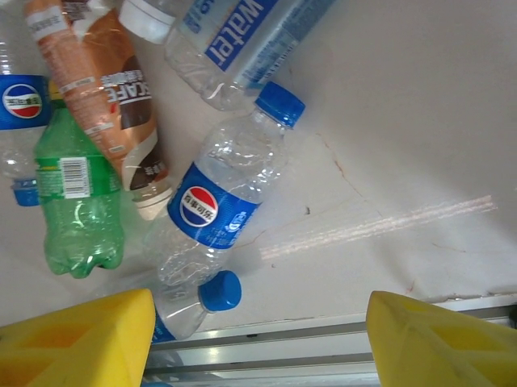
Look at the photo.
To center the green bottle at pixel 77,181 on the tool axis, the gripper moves 14.0 cm to the left and 2.8 cm down.
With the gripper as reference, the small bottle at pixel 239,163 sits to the left.
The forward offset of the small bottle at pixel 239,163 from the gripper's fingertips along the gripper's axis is 11.7 cm.
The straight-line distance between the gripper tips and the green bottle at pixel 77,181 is 20.6 cm.
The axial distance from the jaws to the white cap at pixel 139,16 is 15.4 cm.
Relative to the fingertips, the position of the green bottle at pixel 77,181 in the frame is higher.
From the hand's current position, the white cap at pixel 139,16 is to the left.
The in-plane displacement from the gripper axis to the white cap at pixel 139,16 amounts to 7.6 cm to the left and 8.3 cm up.
